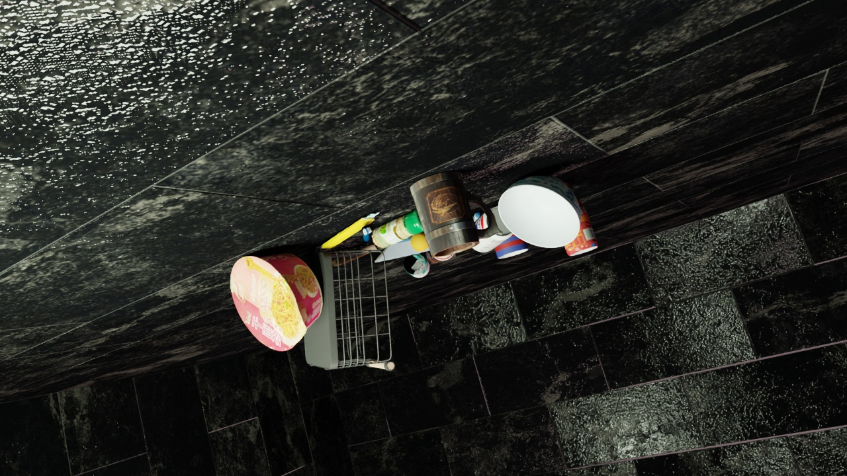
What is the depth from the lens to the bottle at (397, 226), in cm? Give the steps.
Edge pixels: (372, 241), (420, 220)
Physical span parallel to the image plane ≈ 9.1 cm
Span in the image = √((420 - 372)² + (241 - 220)²) = 52 px
Focal length ≈ 610 px
Distance = focal length · physical span / span in the image = 610 · 9.1 / 52 = 106.8 cm
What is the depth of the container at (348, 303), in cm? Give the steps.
Edge pixels: (346, 251), (346, 368)
Physical span parallel to the image plane ≈ 22.2 cm
Span in the image = 368 - 251 = 117 px
Distance = focal length · physical span / span in the image = 610 · 22.2 / 117 = 115.7 cm
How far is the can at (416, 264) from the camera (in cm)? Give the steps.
Edge pixels: (403, 265), (430, 265)
Physical span parallel to the image plane ≈ 6.7 cm
Span in the image = 430 - 403 = 27 px
Distance = focal length · physical span / span in the image = 610 · 6.7 / 27 = 151.4 cm
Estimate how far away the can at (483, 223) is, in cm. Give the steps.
Edge pixels: (472, 248), (504, 224)
Physical span parallel to the image plane ≈ 8.2 cm
Span in the image = √((504 - 472)² + (248 - 224)²) = 40 px
Distance = focal length · physical span / span in the image = 610 · 8.2 / 40 = 125.0 cm
